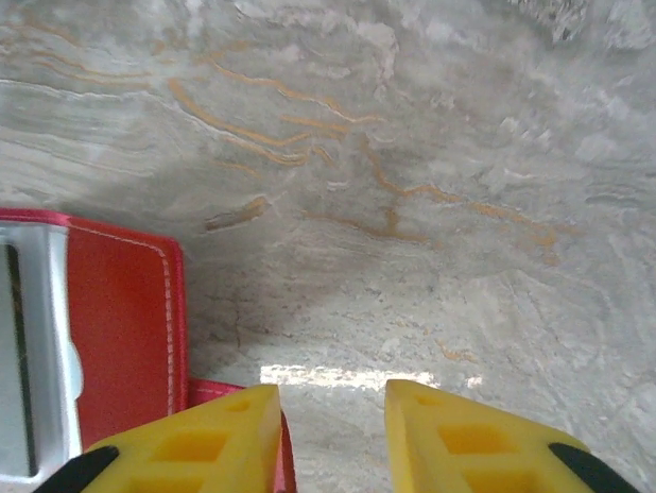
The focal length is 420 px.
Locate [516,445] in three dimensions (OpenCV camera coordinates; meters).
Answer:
(0.029, 0.031, 0.063)

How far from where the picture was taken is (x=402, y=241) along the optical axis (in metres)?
0.140

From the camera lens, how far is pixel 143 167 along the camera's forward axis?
0.143 meters

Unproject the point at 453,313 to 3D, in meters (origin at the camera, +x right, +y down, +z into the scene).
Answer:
(0.043, 0.023, 0.142)

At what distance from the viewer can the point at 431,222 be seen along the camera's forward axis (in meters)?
0.138

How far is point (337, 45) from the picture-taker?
0.131 meters

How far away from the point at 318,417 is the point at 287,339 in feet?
0.105

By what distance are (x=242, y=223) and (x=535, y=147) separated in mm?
99

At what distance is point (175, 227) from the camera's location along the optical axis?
145 millimetres

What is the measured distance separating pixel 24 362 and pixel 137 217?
67 mm

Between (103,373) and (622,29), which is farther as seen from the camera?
(103,373)

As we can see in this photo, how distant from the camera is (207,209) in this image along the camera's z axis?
5.64 inches

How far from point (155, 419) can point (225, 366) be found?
3.0cm

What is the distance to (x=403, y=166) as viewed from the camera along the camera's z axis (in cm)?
13.6

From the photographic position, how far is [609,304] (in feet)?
0.451

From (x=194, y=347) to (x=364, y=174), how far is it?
0.088 metres

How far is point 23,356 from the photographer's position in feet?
0.484

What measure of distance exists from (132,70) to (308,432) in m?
0.142

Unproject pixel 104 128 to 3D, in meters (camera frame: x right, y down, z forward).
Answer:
(-0.077, -0.041, 0.142)
